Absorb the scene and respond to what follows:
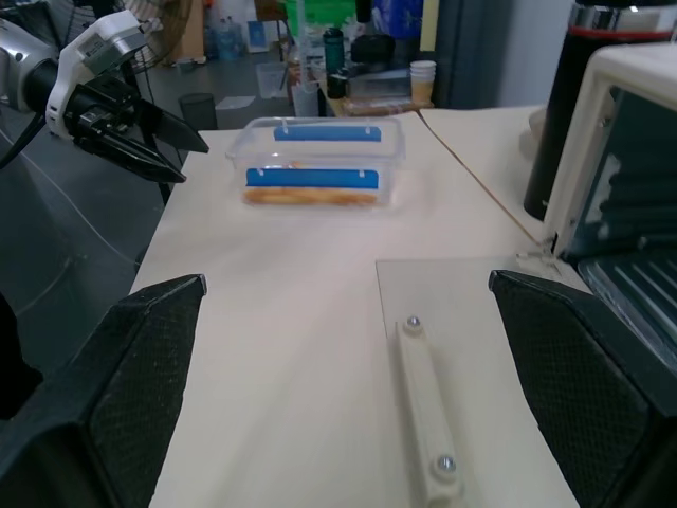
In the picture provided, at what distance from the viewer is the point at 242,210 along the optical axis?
1.634 ft

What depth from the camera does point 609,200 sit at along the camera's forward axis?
1.022 feet

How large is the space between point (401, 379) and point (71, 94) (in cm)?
33.2

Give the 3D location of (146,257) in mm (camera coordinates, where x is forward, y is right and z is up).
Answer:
(420, -186, -5)

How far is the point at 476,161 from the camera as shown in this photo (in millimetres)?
575

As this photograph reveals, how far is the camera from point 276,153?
0.58m

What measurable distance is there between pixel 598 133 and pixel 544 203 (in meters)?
0.16

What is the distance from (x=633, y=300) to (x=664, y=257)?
65 millimetres

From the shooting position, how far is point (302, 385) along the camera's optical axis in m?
0.29

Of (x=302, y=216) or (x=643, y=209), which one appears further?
(x=302, y=216)

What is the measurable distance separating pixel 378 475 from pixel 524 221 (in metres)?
0.32

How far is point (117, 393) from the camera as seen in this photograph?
0.06 metres

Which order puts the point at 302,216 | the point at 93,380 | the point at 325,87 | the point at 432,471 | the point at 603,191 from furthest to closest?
1. the point at 325,87
2. the point at 302,216
3. the point at 603,191
4. the point at 432,471
5. the point at 93,380

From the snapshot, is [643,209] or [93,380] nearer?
[93,380]

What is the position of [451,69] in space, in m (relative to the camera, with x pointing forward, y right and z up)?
(1.036, 0.297, 0.456)

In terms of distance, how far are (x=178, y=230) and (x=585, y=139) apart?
0.40 meters

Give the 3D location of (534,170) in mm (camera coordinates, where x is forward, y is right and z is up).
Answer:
(448, 219, 88)

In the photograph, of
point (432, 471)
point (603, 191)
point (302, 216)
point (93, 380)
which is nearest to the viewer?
point (93, 380)

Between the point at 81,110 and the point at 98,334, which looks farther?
the point at 81,110

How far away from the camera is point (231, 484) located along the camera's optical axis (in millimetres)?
235

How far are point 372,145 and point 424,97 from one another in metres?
0.65

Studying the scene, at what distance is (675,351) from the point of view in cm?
25.7

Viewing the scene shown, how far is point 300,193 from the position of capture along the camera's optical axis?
1.559ft
